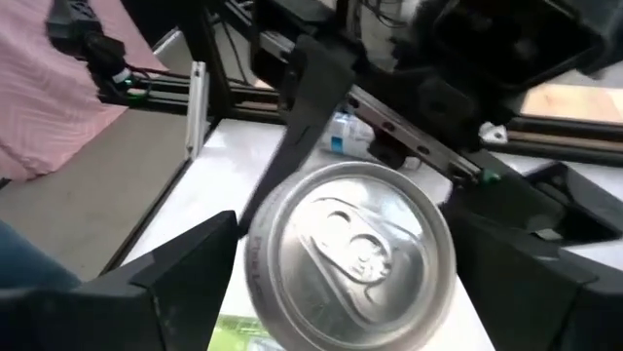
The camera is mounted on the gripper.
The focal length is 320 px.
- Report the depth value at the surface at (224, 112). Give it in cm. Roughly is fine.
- approx. 56 cm
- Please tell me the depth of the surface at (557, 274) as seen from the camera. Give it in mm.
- approx. 66 mm
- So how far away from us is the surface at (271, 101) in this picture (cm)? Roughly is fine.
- approx. 56 cm
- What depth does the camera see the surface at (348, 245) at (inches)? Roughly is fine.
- approx. 4 in
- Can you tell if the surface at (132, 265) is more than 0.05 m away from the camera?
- yes
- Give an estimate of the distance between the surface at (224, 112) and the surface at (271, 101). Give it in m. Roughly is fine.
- approx. 0.09 m
